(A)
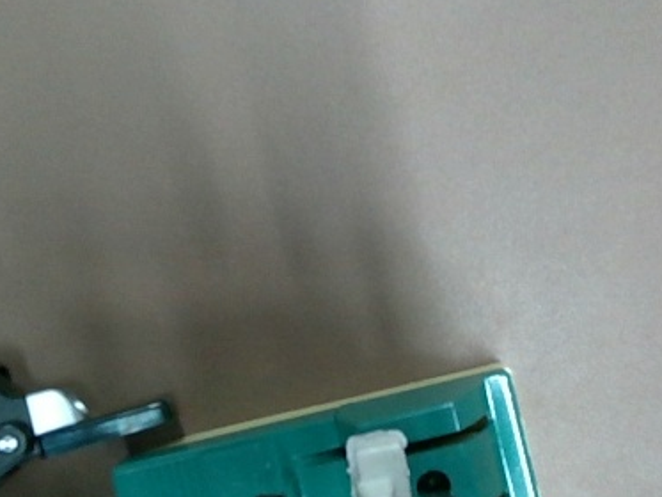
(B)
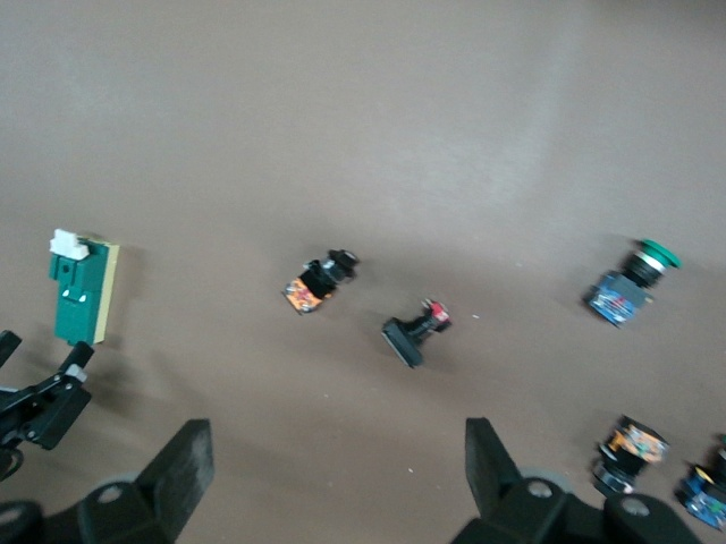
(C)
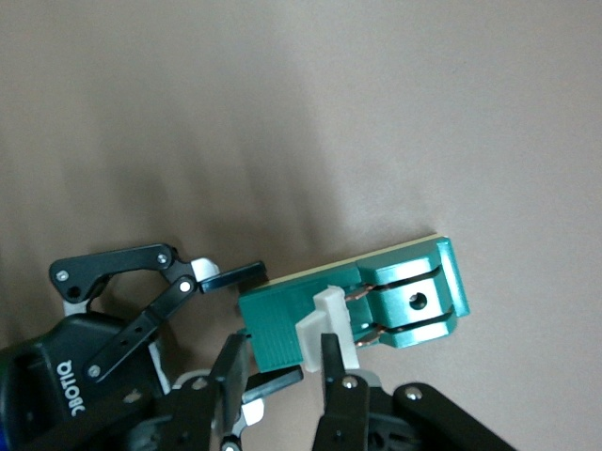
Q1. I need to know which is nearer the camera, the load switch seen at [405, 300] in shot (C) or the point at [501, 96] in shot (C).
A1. The load switch seen at [405, 300] in shot (C)

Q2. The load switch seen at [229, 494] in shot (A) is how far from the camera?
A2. About 7.6 inches

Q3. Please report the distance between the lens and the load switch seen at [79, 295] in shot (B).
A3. About 19.1 inches

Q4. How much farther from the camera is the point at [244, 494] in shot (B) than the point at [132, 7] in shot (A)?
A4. 10.9 inches

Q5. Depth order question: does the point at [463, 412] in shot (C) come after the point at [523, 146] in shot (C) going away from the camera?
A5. Nope

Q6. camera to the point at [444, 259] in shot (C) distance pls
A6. About 7.5 inches

